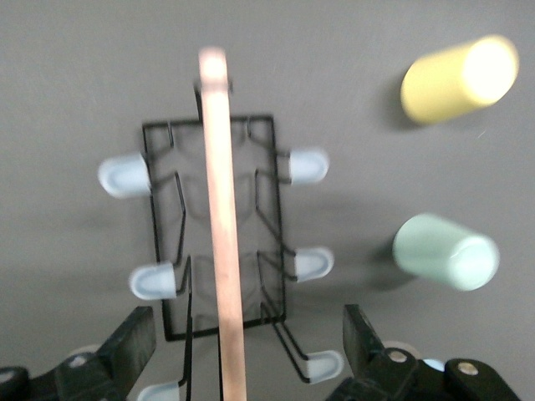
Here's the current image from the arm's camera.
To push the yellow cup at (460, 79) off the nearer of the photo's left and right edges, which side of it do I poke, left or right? left
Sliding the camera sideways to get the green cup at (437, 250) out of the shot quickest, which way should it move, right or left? left
